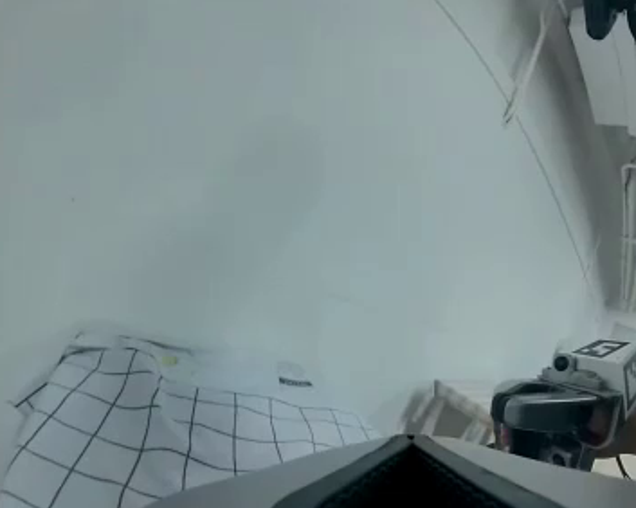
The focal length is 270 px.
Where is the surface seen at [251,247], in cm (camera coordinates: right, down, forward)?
(-17.2, -1.8, 73.1)

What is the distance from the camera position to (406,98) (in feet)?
2.801

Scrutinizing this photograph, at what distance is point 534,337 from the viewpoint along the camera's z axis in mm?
1694

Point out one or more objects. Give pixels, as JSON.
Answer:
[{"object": "cloth", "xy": [136, 426]}]

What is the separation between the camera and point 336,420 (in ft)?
1.702

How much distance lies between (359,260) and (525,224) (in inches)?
46.58

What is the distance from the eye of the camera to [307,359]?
832 mm

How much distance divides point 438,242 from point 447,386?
0.627 metres

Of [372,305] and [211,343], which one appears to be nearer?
[211,343]

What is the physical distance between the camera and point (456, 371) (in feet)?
4.031

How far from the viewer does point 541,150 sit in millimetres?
1277

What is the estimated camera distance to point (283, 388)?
607 millimetres

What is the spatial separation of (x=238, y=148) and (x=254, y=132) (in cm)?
5.8

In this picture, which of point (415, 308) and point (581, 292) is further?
point (581, 292)

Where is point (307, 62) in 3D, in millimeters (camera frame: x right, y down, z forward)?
(-57, -525, 710)

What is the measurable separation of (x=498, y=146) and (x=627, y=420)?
131.3 cm

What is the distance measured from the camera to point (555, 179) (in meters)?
1.419
